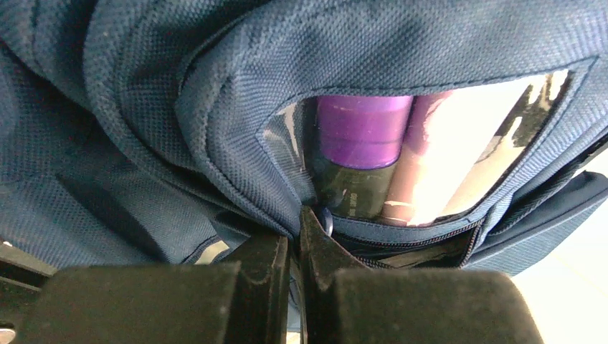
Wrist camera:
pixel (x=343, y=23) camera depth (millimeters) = 56
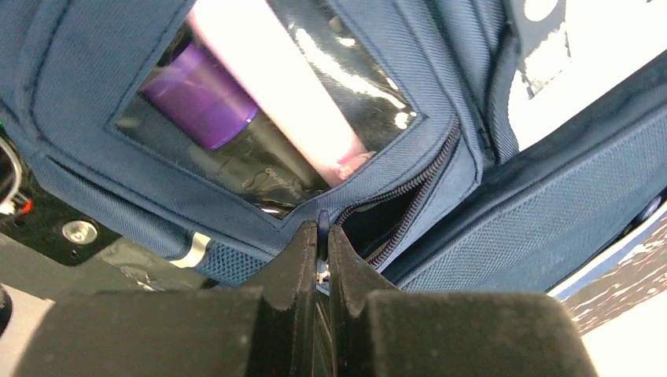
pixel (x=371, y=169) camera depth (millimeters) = 152
